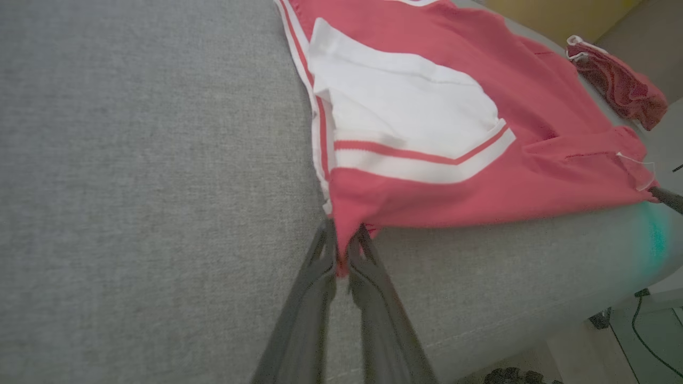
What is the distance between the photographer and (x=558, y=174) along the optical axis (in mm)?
203

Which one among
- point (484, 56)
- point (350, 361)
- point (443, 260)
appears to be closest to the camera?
point (350, 361)

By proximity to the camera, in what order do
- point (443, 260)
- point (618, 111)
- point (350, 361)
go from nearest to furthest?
point (350, 361), point (443, 260), point (618, 111)

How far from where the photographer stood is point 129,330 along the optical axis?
0.288ft

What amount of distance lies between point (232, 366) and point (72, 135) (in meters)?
0.112

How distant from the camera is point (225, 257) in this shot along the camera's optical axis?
0.107 metres

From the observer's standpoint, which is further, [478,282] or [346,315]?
[478,282]

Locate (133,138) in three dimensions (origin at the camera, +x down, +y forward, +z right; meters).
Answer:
(-0.028, 0.109, -0.089)

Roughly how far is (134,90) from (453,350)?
205 mm

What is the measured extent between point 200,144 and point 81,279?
0.068 metres

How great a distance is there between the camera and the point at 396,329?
0.200ft

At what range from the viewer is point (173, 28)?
0.457 feet

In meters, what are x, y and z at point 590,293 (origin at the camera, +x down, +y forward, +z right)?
(0.073, 0.201, 0.202)

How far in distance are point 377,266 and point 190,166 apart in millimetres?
92

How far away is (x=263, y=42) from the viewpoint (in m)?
0.158

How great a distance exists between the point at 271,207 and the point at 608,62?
54.2cm

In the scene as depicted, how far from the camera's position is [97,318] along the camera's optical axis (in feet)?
0.280

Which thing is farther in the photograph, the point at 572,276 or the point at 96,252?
the point at 572,276

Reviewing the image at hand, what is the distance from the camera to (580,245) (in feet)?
0.684

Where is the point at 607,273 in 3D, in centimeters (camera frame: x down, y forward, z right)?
(6.1, 21.7, 23.3)

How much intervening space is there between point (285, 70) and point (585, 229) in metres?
0.273

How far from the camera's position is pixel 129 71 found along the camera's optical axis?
0.120 metres

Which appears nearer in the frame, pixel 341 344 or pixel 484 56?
pixel 341 344
